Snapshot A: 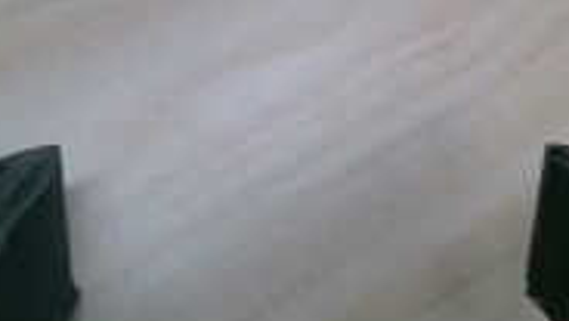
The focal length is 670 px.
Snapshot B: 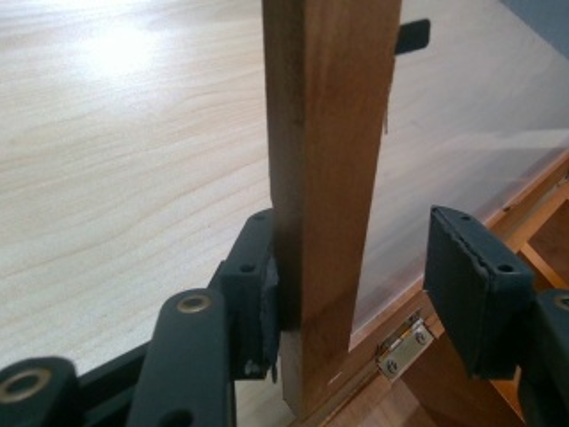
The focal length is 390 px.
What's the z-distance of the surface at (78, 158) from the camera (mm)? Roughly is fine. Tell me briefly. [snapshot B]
192mm, roughly.

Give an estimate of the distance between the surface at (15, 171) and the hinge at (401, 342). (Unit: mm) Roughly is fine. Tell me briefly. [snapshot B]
Approximately 177mm.

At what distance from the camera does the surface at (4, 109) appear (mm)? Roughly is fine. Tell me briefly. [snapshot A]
Maybe 110mm.

